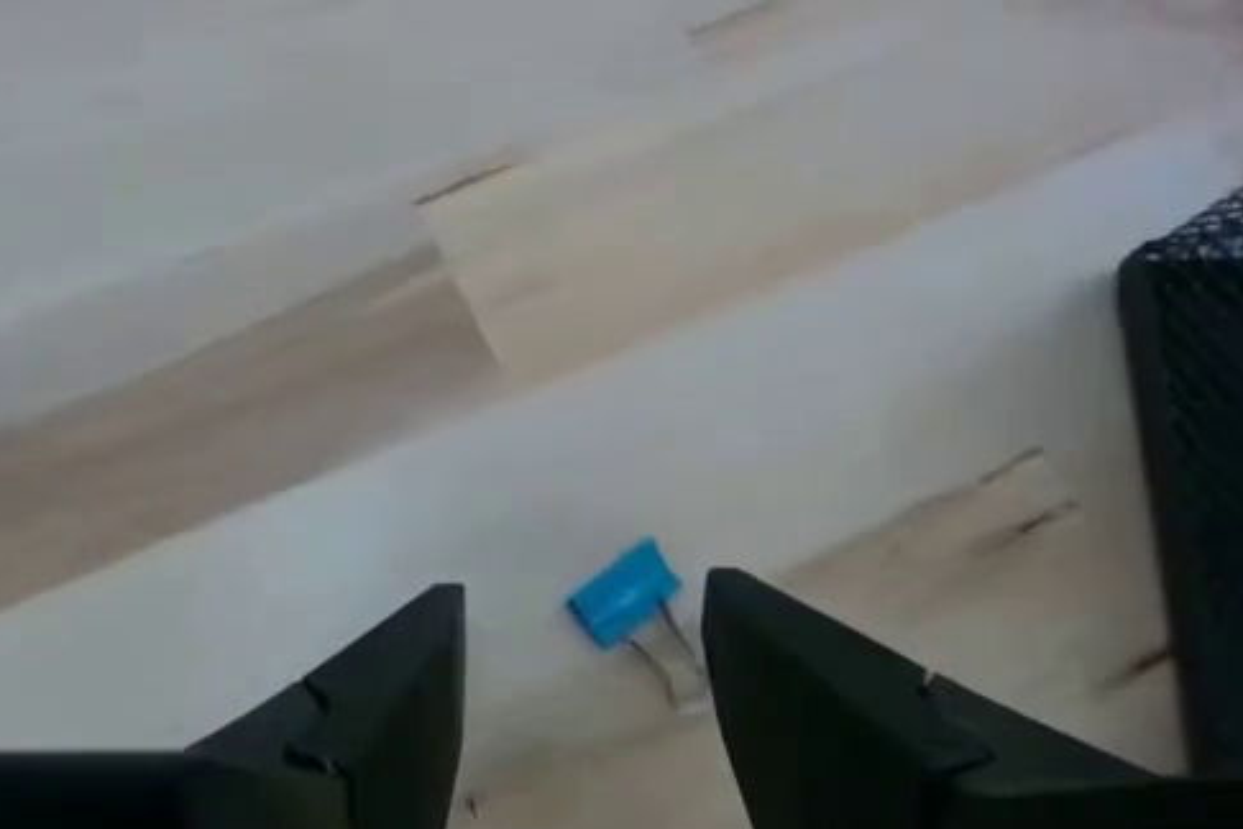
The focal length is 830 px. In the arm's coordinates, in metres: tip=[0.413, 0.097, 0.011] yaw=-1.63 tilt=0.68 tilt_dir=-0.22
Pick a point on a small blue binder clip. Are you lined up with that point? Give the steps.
Small blue binder clip: pixel (627, 592)
Spot straight below the gripper: (572, 627)
Error right in the image ≈ 0.008 m
Error up in the image ≈ 0.004 m
Image right, in the arm's axes = (cos(yaw), sin(yaw)) = (cos(-1.63), sin(-1.63)) = (-0.059, -0.998)
Image up, in the arm's axes = (-sin(yaw), cos(yaw)) = (0.998, -0.059)
Move = error right × image right + error up × image up = 0.008 × (-0.059, -0.998) + 0.004 × (0.998, -0.059) = (0.004, -0.008) m
Goal = tip + move = (0.413, 0.097) + (0.004, -0.008) = (0.417, 0.089) m
Length of the move = √(0.004² + (-0.008)²) = 0.009 m
Lined up (within 0.02 m)? 0.009 < 0.02, so yes
